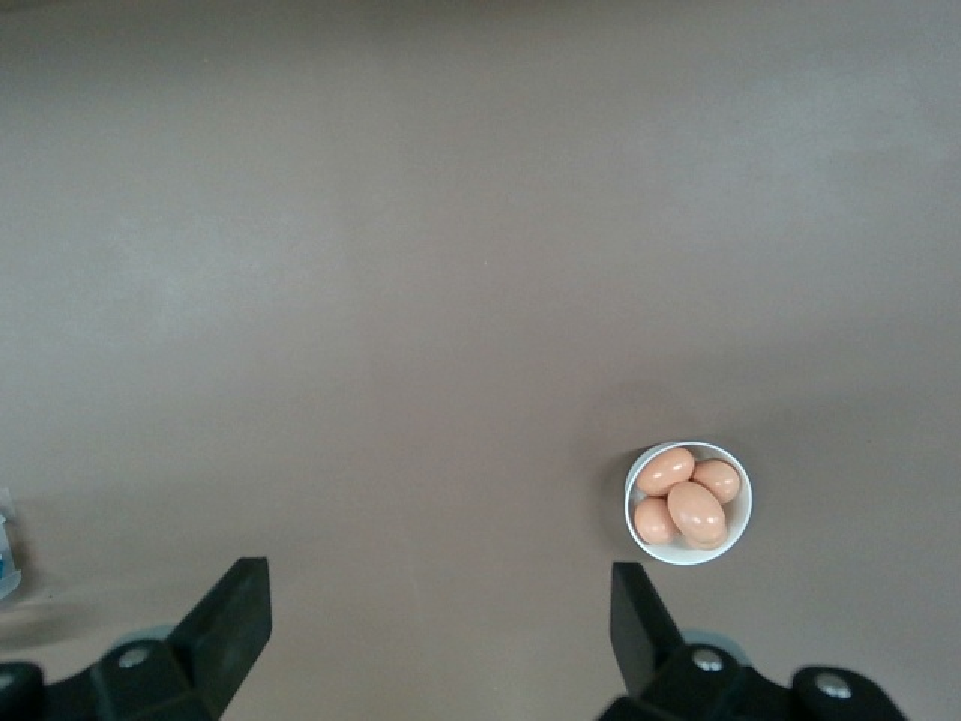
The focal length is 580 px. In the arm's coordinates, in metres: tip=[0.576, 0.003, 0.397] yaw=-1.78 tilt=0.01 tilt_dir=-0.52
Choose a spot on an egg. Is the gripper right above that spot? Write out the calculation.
Egg: at (671, 466)
Going straight down, the gripper lands at: (467, 382)
Offset right in the picture: about 0.189 m
Offset up in the picture: about -0.074 m
Picture right, in the arm's axes = (cos(yaw), sin(yaw)) = (cos(-1.78), sin(-1.78)) = (-0.208, -0.978)
Picture up, in the arm's axes = (-sin(yaw), cos(yaw)) = (0.978, -0.208)
Move = offset right * picture right + offset up * picture up = 0.189 * (-0.208, -0.978) + (-0.074) * (0.978, -0.208) = (-0.112, -0.169) m
Target = tip + move = (0.576, 0.003) + (-0.112, -0.169) = (0.464, -0.166) m
Length of the move = sqrt((-0.112)^2 + (-0.169)^2) = 0.203 m
Lined up (within 0.02 m)? 0.203 >= 0.02, so no
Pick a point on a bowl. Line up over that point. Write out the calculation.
Bowl: at (679, 555)
Going straight down, the gripper lands at: (467, 382)
Offset right in the picture: about 0.197 m
Offset up in the picture: about -0.159 m
Picture right, in the arm's axes = (cos(yaw), sin(yaw)) = (cos(-1.78), sin(-1.78)) = (-0.208, -0.978)
Picture up, in the arm's axes = (-sin(yaw), cos(yaw)) = (0.978, -0.208)
Move = offset right * picture right + offset up * picture up = 0.197 * (-0.208, -0.978) + (-0.159) * (0.978, -0.208) = (-0.196, -0.160) m
Target = tip + move = (0.576, 0.003) + (-0.196, -0.160) = (0.380, -0.157) m
Length of the move = sqrt((-0.196)^2 + (-0.160)^2) = 0.253 m
Lined up already (within 0.02 m)? 0.253 >= 0.02, so no
